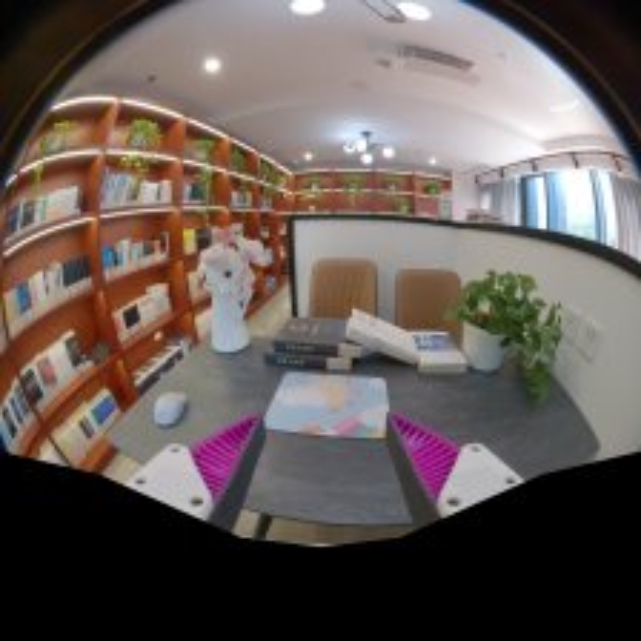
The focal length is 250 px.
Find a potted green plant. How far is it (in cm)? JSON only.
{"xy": [516, 321], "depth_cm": 46.5}
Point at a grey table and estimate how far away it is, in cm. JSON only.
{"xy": [321, 473], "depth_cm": 35.2}
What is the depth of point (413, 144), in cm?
258.7
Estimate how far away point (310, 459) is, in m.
0.38
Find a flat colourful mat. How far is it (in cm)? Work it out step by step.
Location: (324, 404)
Endpoints: (270, 402), (388, 408)
Apparent size = √((388 − 270)² + (408 − 402)²) = 118 px
Actual size ≈ 25.4 cm
Distance from the camera = focal length × actual size / apparent size = 250 × 25.4 / 118 = 53.8 cm
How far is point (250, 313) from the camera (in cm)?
317.1
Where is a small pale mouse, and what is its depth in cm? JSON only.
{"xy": [170, 410], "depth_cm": 44.0}
